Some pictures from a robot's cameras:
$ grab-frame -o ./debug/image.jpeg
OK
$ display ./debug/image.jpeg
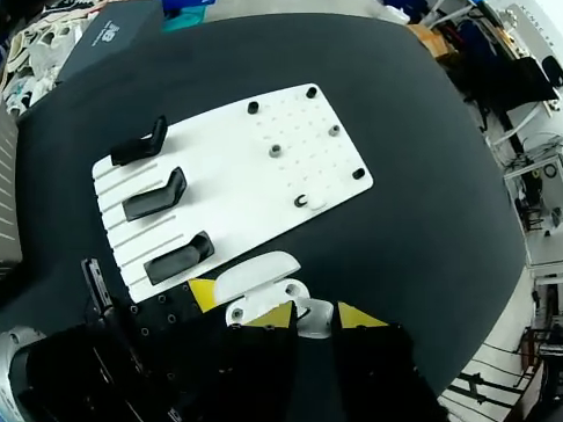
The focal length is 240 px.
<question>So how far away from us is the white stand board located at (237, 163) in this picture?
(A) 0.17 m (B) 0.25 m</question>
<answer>(B) 0.25 m</answer>
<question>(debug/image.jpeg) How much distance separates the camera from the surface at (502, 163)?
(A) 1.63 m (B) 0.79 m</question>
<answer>(A) 1.63 m</answer>
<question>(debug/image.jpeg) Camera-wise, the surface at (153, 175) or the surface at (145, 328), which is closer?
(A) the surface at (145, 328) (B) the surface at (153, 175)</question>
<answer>(A) the surface at (145, 328)</answer>
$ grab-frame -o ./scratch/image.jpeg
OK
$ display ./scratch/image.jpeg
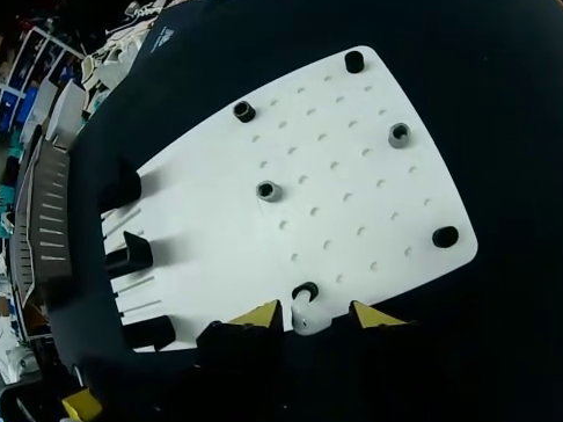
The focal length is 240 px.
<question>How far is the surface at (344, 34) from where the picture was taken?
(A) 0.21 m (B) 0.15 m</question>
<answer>(B) 0.15 m</answer>
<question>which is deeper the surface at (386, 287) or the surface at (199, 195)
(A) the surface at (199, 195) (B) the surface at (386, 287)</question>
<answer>(A) the surface at (199, 195)</answer>
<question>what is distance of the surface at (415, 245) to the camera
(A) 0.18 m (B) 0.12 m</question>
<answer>(B) 0.12 m</answer>
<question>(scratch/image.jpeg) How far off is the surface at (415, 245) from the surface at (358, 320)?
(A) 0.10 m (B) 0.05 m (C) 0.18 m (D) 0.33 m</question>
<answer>(B) 0.05 m</answer>
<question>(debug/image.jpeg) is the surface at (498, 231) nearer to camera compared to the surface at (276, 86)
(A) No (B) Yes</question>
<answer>(A) No</answer>
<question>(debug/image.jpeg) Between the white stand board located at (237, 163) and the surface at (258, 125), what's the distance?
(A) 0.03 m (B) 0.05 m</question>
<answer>(B) 0.05 m</answer>
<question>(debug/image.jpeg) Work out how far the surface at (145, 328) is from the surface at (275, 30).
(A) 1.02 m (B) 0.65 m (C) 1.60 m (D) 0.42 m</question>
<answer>(D) 0.42 m</answer>
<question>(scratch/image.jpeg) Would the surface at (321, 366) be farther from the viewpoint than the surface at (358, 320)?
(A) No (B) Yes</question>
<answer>(B) Yes</answer>
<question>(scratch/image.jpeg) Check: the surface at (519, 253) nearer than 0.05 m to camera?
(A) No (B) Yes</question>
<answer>(A) No</answer>
